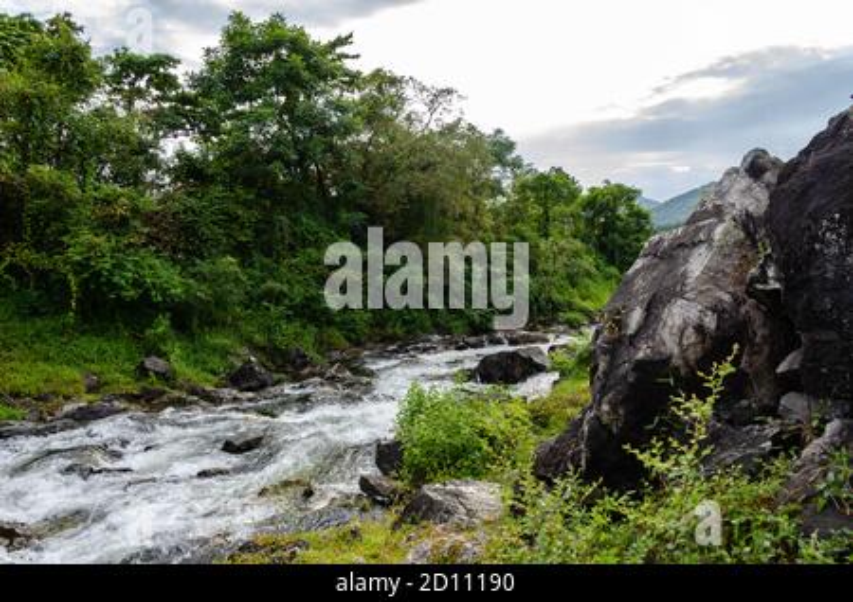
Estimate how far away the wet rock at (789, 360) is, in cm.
764.1
